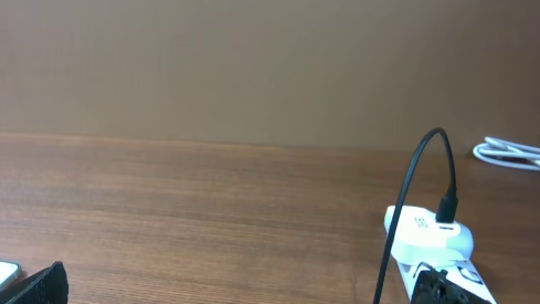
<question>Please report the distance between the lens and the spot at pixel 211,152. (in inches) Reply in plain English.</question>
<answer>It's 24.0 in away.</answer>
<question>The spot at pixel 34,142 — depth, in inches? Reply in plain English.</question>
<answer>Roughly 24.4 in.</answer>
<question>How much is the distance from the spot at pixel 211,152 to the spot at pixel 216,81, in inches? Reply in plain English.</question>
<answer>My estimate is 4.7 in.</answer>
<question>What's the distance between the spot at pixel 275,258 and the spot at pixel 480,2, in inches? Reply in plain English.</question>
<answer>About 18.7 in, straight-line.</answer>
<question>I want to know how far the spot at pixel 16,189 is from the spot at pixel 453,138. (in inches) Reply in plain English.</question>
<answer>Best guess: 27.2 in.</answer>
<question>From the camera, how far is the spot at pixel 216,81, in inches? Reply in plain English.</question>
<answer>It's roughly 23.7 in from the lens.</answer>
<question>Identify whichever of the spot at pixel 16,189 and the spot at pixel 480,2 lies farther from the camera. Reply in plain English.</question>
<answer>The spot at pixel 480,2 is the more distant one.</answer>
